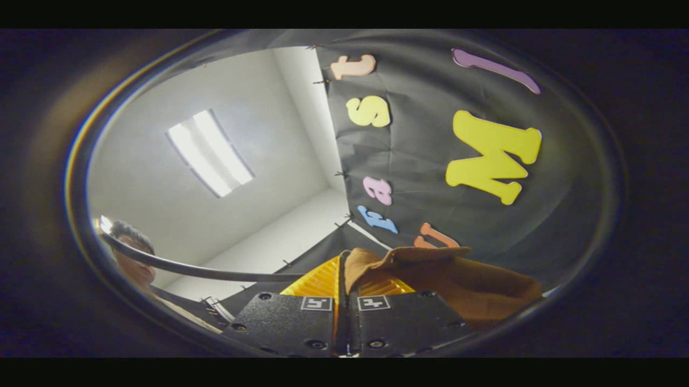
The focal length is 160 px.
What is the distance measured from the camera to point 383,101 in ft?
1.402

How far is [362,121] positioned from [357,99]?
0.117m

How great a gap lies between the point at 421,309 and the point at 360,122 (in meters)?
0.701

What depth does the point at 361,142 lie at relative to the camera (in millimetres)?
676

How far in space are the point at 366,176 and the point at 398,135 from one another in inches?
13.82

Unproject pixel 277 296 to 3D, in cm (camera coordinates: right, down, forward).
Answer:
(-3.7, 5.6, 6.8)

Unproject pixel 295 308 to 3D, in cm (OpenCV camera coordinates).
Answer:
(-2.4, 5.7, 6.1)

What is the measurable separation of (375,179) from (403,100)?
491 millimetres

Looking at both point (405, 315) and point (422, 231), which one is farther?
point (422, 231)

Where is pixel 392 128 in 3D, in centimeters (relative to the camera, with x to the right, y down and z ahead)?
(17.3, -32.1, 50.8)

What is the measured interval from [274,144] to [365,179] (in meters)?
0.903

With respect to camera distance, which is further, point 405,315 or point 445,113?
point 445,113

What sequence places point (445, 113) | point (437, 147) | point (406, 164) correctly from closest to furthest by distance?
point (445, 113), point (437, 147), point (406, 164)

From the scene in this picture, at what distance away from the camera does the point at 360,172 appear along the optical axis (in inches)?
33.11

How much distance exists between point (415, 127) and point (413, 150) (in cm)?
11.1

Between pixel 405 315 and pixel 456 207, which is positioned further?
pixel 456 207

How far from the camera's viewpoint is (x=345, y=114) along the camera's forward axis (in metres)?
0.610

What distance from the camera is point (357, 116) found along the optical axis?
0.572m

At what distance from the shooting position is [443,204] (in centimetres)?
59.8

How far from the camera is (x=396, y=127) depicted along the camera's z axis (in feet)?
1.609

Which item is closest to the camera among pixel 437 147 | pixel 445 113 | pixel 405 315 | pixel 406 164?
pixel 405 315

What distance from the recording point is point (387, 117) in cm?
48.3

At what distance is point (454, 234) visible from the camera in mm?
622
